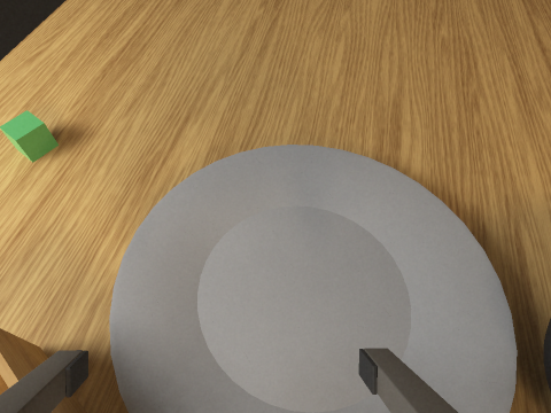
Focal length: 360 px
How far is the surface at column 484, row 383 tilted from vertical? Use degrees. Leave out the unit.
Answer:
75
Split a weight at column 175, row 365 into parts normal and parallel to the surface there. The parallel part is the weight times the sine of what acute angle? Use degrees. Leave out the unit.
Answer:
15
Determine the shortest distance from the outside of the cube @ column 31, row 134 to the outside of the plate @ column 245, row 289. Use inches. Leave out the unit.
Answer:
4.9
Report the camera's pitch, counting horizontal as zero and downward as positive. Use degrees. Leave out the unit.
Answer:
55
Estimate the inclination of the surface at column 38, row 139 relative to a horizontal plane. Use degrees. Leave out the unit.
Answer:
90
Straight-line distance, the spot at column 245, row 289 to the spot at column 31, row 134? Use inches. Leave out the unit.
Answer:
8.3
